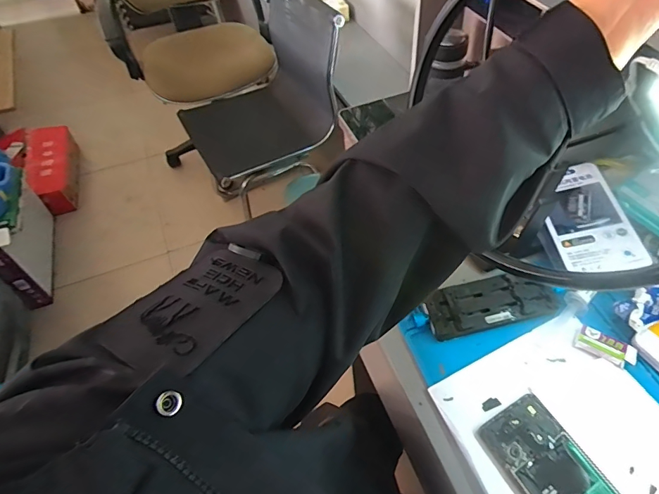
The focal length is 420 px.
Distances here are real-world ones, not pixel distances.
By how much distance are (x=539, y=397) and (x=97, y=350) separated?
0.407m

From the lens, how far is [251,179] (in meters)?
1.290

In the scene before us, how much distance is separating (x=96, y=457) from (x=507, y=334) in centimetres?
41.9

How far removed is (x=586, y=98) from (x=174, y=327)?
0.290m

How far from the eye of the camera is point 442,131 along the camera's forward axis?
0.273 metres

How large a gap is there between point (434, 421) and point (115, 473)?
33.6 cm

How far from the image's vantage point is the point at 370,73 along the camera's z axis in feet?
5.606

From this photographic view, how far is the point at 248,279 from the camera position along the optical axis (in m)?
0.253

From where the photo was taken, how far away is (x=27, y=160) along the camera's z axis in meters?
1.612

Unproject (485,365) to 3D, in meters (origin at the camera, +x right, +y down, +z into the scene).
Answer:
(0.172, 0.130, 0.451)

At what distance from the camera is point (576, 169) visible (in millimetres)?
550

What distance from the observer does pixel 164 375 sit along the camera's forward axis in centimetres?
20.2

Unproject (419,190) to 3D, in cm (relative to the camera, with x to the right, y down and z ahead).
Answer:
(6.0, -3.7, 27.3)

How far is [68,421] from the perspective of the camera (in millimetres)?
185

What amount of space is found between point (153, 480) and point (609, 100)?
1.100ft

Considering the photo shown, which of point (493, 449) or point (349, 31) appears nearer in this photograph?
point (493, 449)

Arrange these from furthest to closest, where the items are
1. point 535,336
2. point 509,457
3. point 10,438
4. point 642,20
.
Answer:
1. point 535,336
2. point 509,457
3. point 642,20
4. point 10,438

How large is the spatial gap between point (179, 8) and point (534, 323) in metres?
1.870

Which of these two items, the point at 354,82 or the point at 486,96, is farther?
the point at 354,82

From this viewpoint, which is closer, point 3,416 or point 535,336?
point 3,416

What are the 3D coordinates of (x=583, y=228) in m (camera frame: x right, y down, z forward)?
(0.316, -0.023, 0.502)

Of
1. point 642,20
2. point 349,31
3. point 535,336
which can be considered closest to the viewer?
point 642,20

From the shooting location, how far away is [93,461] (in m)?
0.166
